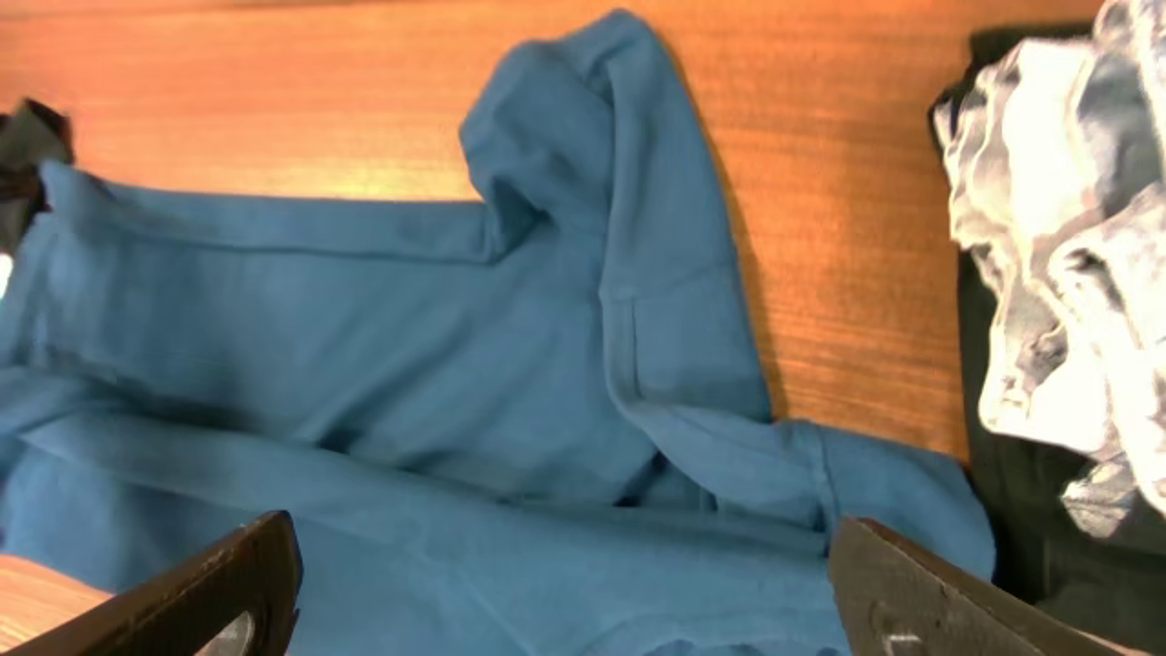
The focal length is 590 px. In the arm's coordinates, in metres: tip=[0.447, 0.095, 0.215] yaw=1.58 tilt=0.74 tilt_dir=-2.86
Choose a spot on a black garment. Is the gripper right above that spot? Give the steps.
Black garment: at (1090, 580)
Going straight down, the gripper lands at: (676, 514)
Error right in the picture ≈ 0.157 m
Error up in the picture ≈ -0.021 m
Picture right, in the arm's axes = (cos(yaw), sin(yaw)) = (cos(1.58), sin(1.58)) = (-0.009, 1.000)
Picture up, in the arm's axes = (-sin(yaw), cos(yaw)) = (-1.000, -0.009)
Move = error right × picture right + error up × picture up = 0.157 × (-0.009, 1.000) + (-0.021) × (-1.000, -0.009) = (0.020, 0.157) m
Goal = tip + move = (0.447, 0.095) + (0.020, 0.157) = (0.467, 0.252) m
Distance to move = √(0.020² + 0.157²) = 0.158 m
Lined up (within 0.02 m)? 0.158 ≥ 0.02, so no
